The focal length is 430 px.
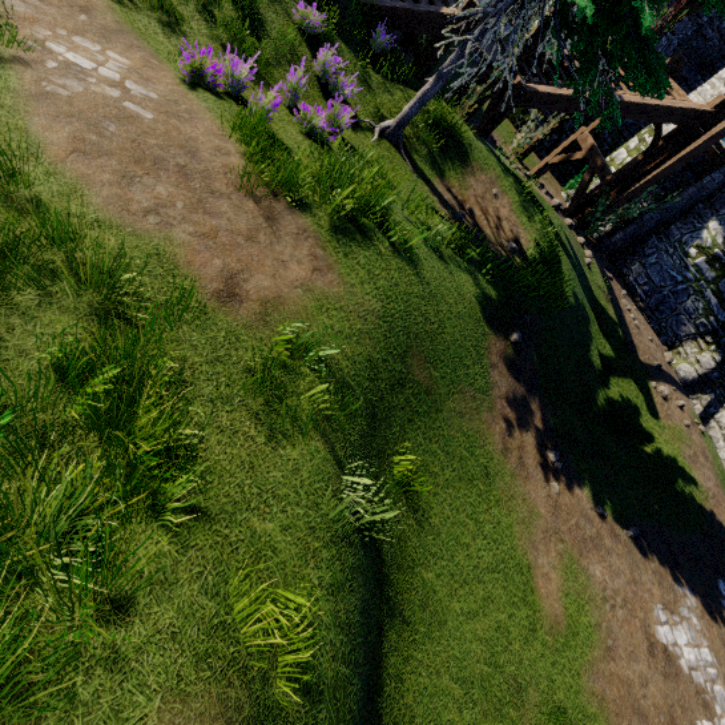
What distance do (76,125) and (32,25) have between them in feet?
7.57

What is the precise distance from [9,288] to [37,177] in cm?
130

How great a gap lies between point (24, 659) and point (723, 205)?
20147 mm

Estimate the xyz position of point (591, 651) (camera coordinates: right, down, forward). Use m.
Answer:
(3.44, 4.36, 6.75)

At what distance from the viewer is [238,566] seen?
3.19 metres

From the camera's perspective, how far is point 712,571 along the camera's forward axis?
995 cm

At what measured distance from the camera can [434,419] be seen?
21.6ft

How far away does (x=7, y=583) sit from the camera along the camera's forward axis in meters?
2.17

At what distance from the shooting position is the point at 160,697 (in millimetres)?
2300

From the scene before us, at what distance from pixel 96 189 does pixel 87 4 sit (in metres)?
4.44

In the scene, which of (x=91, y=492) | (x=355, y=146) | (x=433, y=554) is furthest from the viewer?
(x=355, y=146)

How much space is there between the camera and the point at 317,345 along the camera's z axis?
461 cm

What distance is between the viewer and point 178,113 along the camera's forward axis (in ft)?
17.8

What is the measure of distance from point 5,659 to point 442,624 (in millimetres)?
4710

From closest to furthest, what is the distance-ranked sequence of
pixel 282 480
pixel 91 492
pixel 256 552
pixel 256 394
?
pixel 91 492 → pixel 256 552 → pixel 282 480 → pixel 256 394

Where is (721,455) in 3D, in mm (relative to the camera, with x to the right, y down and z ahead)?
(11337, 2939, 14208)

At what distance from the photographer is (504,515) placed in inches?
277

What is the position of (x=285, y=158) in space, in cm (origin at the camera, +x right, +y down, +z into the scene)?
(-102, -266, 544)

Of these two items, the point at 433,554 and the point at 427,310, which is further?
the point at 427,310

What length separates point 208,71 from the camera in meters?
6.05

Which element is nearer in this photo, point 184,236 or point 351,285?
point 184,236

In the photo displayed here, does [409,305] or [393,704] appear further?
[409,305]

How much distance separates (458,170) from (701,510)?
1037 centimetres
